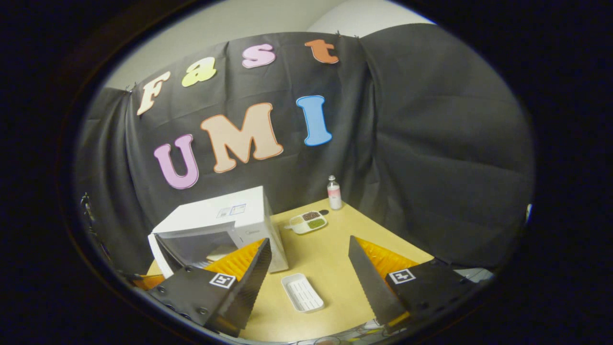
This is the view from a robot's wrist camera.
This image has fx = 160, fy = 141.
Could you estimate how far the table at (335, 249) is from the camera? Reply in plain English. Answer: That's 0.461 m.
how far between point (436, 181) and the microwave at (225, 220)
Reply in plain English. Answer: I get 0.848 m.
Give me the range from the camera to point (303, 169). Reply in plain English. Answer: 0.804 m or so.
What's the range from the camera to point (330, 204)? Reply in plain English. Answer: I'd say 0.733 m.
